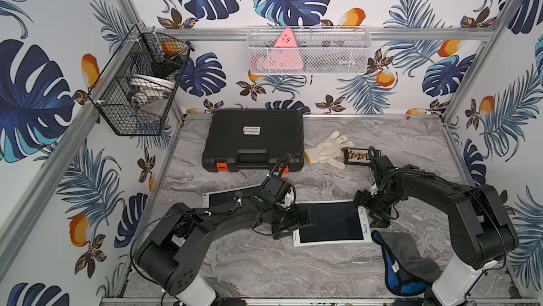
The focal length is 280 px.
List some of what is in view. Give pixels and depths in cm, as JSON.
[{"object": "black plastic tool case", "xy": [255, 139], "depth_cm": 107.2}, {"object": "white knit work glove", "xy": [330, 150], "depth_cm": 112.1}]
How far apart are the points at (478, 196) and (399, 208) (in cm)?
44.9
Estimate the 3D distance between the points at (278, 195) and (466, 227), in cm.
43.7
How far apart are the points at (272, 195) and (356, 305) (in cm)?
39.6
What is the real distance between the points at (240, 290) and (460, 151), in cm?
100.9
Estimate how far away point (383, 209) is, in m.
0.822
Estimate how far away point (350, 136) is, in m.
1.170
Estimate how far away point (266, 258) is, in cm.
86.1
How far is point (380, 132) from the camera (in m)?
1.191
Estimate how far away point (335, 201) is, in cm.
98.9
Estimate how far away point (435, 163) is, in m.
1.091
